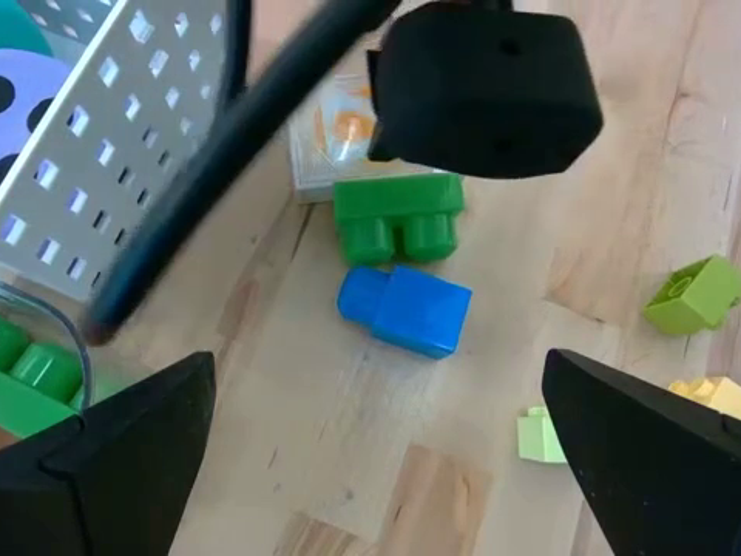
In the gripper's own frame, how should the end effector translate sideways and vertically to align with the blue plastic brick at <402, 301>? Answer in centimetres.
1.8 centimetres to the right / 3.1 centimetres down
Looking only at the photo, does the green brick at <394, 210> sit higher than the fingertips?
Yes
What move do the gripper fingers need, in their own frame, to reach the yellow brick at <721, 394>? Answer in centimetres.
16.1 centimetres to the right / 6.8 centimetres down / 9.5 centimetres forward
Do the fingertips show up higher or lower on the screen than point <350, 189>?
Lower
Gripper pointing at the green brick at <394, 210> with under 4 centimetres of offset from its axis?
Yes
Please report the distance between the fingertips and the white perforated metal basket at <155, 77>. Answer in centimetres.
14.9 centimetres
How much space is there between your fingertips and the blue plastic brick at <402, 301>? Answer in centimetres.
12.2 centimetres
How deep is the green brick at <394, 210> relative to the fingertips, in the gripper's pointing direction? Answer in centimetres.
14.8 centimetres
